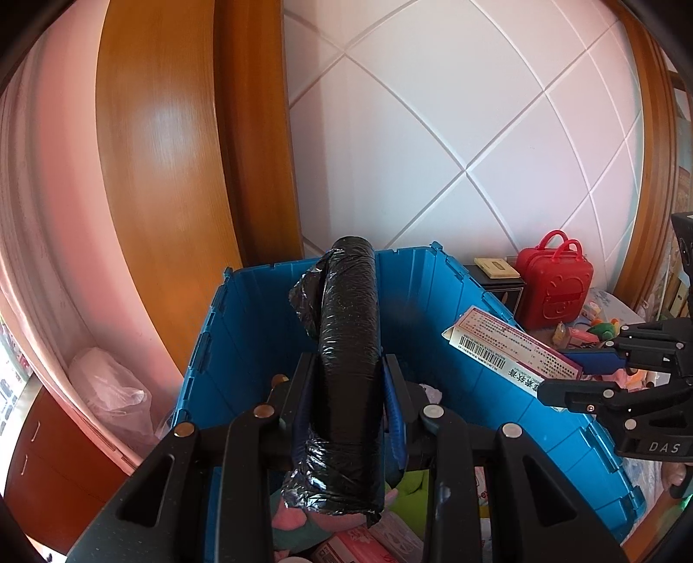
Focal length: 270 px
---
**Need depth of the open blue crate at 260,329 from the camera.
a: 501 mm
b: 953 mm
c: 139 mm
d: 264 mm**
a: 501 mm

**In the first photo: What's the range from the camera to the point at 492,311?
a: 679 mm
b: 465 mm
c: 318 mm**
c: 318 mm

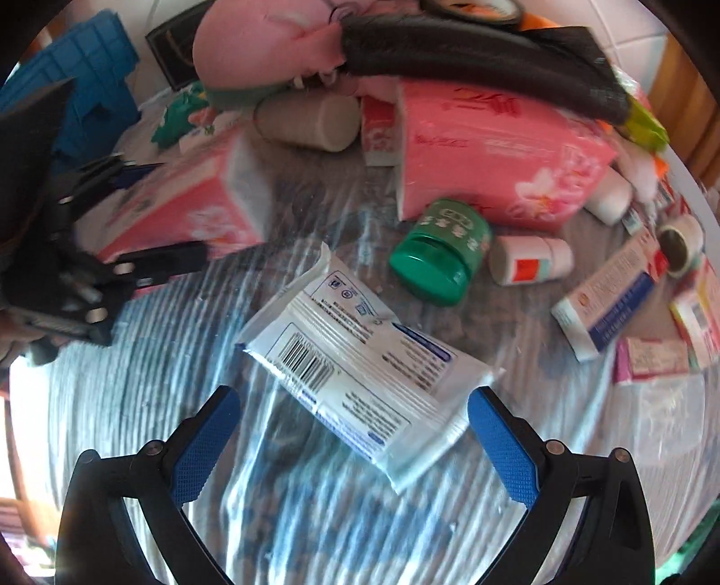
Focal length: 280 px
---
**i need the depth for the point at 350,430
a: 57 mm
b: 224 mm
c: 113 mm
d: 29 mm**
c: 113 mm

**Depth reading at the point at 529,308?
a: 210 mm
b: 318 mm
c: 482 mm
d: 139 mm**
d: 139 mm

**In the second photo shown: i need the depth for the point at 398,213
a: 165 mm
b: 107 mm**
a: 165 mm

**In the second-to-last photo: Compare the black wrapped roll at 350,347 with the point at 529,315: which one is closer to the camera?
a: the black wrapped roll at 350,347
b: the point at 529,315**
a: the black wrapped roll at 350,347

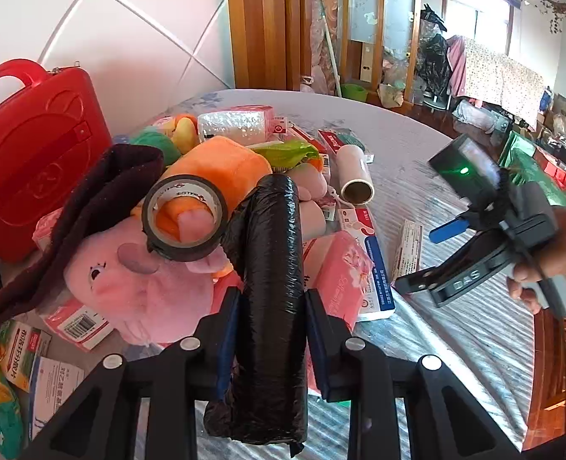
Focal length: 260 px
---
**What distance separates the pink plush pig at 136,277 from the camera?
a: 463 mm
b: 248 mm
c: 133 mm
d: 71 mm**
c: 133 mm

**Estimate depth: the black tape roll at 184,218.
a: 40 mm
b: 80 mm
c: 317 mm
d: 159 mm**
d: 159 mm

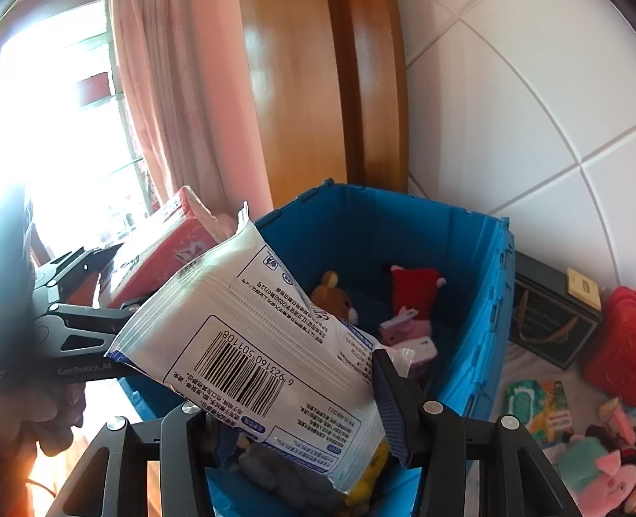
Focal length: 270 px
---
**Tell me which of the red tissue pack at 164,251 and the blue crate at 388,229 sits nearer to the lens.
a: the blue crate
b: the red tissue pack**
b: the red tissue pack

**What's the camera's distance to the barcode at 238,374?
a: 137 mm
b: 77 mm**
b: 77 mm

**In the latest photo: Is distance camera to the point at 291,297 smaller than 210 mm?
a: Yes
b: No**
a: Yes

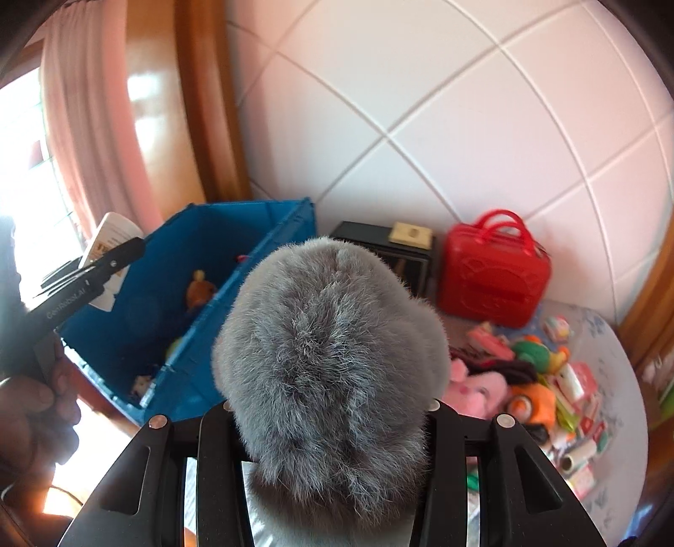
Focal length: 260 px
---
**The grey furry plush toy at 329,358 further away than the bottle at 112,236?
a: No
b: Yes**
a: No

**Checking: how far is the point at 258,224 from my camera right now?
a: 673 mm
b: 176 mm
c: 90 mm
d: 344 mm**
a: 673 mm

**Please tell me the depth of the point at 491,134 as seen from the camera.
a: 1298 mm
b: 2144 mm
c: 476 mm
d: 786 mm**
c: 476 mm

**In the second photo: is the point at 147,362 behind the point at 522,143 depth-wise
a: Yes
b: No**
a: Yes

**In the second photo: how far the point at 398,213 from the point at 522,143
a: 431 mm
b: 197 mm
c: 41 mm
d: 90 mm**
d: 90 mm

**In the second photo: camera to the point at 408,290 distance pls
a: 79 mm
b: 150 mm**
b: 150 mm

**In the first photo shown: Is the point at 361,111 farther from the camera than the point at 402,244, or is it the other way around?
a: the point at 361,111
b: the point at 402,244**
b: the point at 402,244

